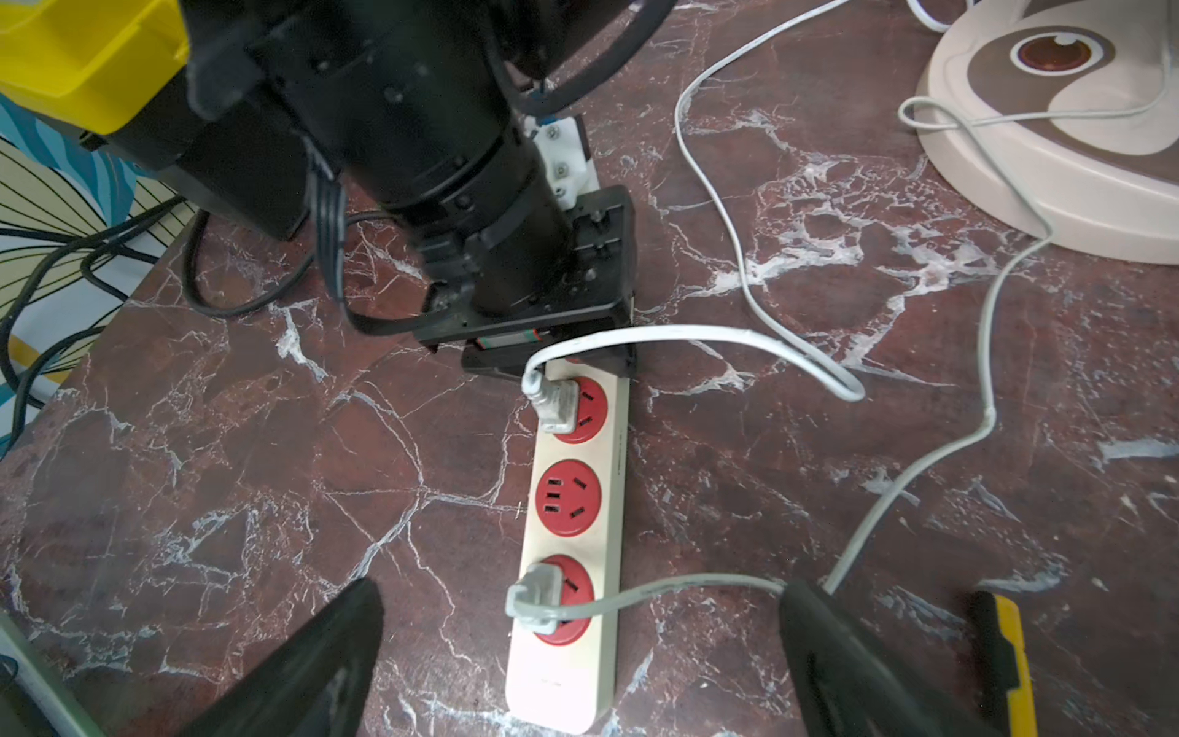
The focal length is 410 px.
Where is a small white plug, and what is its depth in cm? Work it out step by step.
Pixel: (538, 589)
Endpoints: (507, 595), (560, 600)
Size in pixels = sqrt((560 - 507)**2 + (600 - 595)**2) = 53 px
Actual size ~ 2.5 cm
Distance = focal length * actual size / size in pixels = 410 * 2.5 / 53 = 19.3 cm
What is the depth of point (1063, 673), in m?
0.18
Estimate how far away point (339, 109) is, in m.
0.11
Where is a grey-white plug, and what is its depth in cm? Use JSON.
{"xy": [550, 395], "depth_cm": 20.6}
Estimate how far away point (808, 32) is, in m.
0.35
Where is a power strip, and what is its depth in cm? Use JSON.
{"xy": [559, 677], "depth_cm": 19.1}
